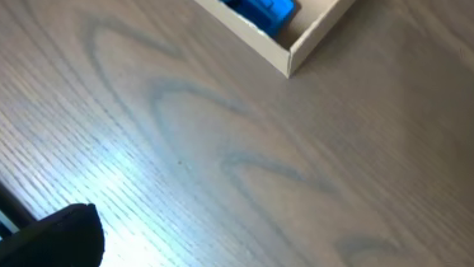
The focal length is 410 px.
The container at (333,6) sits 25 cm from the gripper's fingertips.
